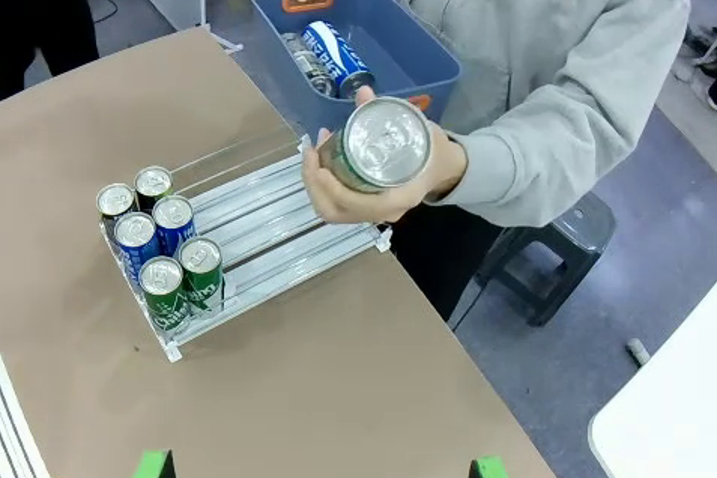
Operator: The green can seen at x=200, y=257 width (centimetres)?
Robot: 5 cm
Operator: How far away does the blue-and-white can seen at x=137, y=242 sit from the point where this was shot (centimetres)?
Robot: 63 cm
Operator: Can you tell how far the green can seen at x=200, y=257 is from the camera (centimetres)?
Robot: 63 cm
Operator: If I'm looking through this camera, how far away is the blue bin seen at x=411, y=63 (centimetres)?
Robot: 68 cm
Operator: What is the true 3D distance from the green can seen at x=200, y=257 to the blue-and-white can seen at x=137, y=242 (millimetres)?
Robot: 82 mm
